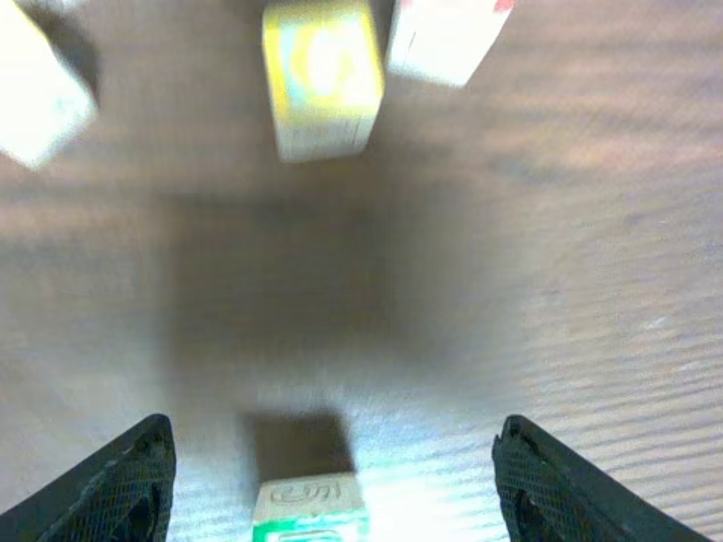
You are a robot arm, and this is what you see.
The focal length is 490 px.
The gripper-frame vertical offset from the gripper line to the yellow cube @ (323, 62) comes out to 6.5 cm up.
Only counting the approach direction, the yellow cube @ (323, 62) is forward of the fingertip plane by 7.5 cm.
